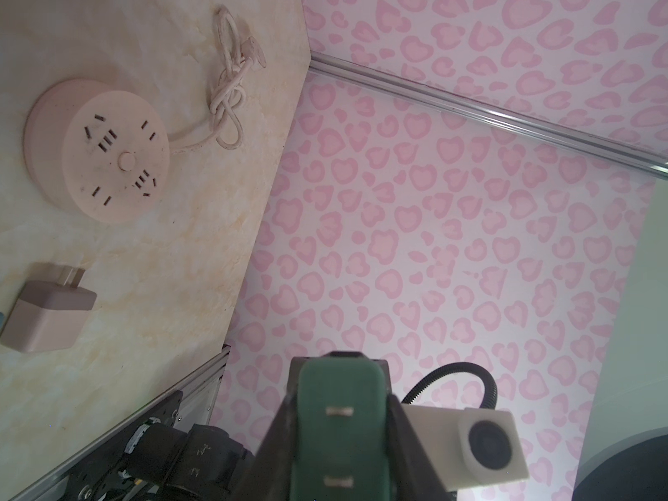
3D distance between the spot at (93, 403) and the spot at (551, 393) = 937 mm
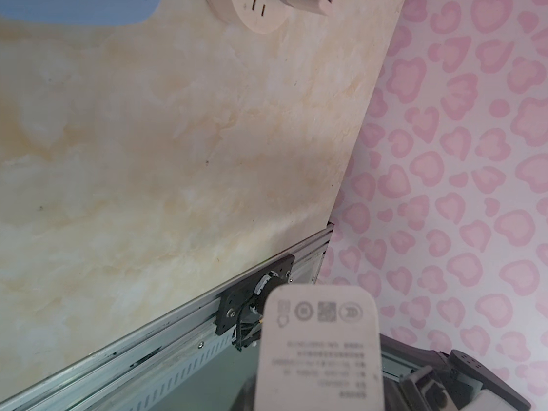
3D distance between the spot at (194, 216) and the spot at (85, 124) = 143 mm
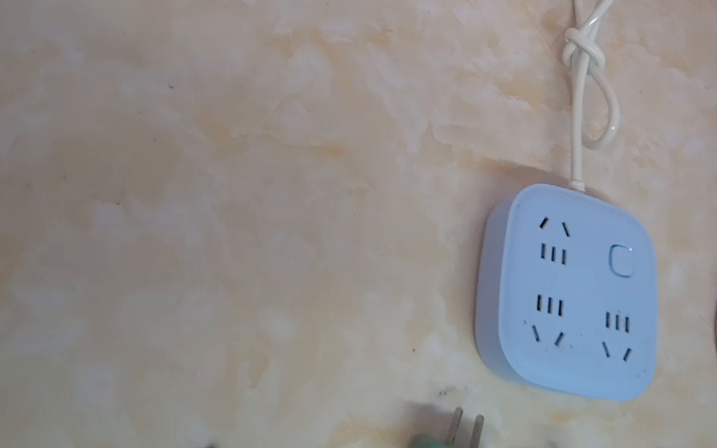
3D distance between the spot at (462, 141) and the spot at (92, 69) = 187 mm
